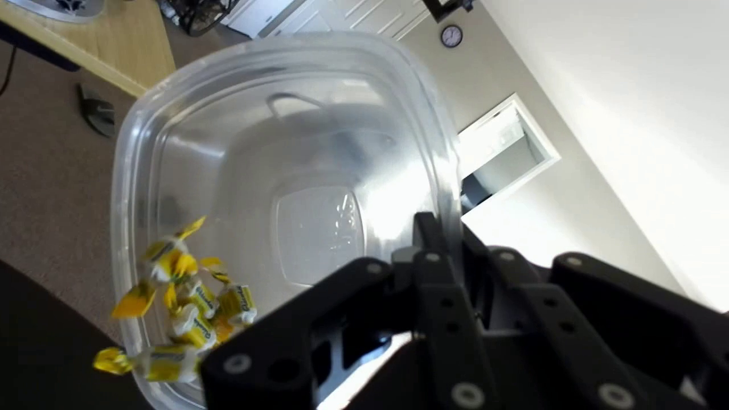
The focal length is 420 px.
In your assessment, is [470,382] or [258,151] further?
[258,151]

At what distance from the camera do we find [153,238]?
0.210m

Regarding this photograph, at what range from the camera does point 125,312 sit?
0.182m

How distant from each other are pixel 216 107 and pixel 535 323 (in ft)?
0.576

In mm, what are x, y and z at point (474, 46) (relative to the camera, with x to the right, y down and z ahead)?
(1074, -1599, 4187)

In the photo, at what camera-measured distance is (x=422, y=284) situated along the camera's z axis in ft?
0.360

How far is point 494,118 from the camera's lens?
4219 millimetres

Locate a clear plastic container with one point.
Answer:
[319,228]

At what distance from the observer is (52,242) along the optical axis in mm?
1258

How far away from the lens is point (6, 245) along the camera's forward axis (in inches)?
44.70

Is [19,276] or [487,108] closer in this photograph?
[19,276]

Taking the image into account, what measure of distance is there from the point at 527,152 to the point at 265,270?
173.03 inches

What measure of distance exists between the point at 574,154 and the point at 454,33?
1.679m

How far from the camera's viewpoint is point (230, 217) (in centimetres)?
21.8

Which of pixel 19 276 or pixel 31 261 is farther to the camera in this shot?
pixel 31 261

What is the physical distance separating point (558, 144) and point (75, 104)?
12.671ft

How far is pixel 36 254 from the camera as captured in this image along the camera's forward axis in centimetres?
118.9

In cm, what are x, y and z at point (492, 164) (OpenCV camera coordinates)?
(130.6, -43.7, 433.1)
